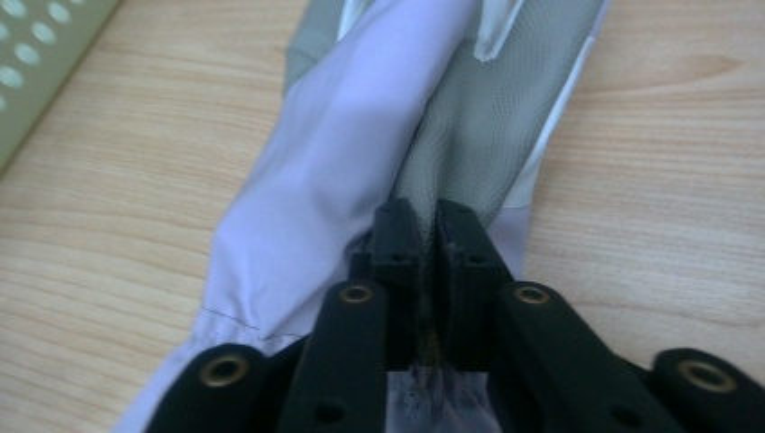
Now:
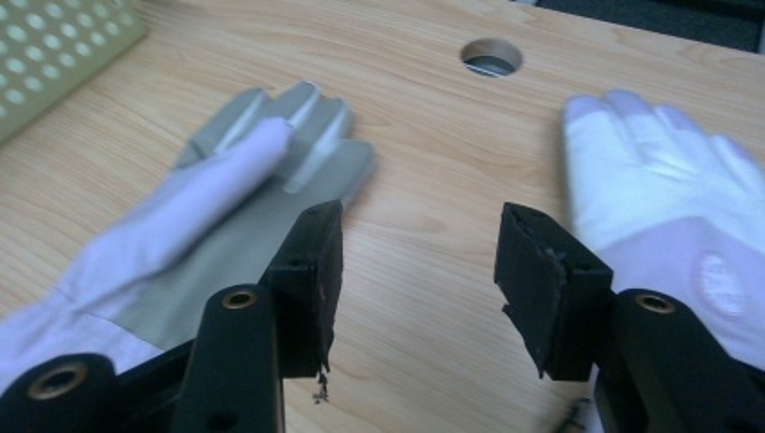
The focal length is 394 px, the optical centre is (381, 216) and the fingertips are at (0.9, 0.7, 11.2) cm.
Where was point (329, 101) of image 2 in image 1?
out of view
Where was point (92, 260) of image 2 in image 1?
[243, 250]
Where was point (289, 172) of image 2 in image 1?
[477, 25]
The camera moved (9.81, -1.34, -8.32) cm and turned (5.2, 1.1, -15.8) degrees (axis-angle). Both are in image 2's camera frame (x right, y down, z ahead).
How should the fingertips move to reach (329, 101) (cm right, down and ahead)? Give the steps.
Same point in image 1: out of view, so can't triangulate
Depth: about 26.6 cm
Right of the camera = (x - centre x) * depth / focal length = (329 - 381) * 26.6 / 394 = -3.5 cm
Down from the camera = (y - centre y) * depth / focal length = (101 - 216) * 26.6 / 394 = -7.8 cm
From the fingertips = (right, down, depth) - fingertips = (-3.5, -7.8, 26.6) - (0.9, 0.7, 11.2) = (-4.4, -8.5, 15.4) cm
If I closed now, would that point be between the fingertips? no
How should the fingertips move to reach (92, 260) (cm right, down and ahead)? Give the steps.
Same point in image 1: (243, 250)
Lens distortion: small
Corrected for the turn = (243, 250) rotated by (-5.2, -1.1, 15.8) degrees = (224, 246)
Disparity in x = 224 - 92 = 132 px
Pixels from centre = 224 - 381 = -157 px
Depth = (focal length * move right - pixels from centre * move ahead) / disparity = (394 * 9.81 - (-157) * (-8.32)) / 132 = (3865.14 - 1306.24) / 132 = 2558.9 / 132 = 19.4 cm
Right of the camera: about -14.4 cm
Down from the camera: about 2.2 cm
From the fingertips = (right, down, depth) - fingertips = (-14.4, 2.2, 19.4) - (0.9, 0.7, 11.2) = (-15.3, 1.5, 8.2) cm
If I closed now, would that point be between the fingertips? no
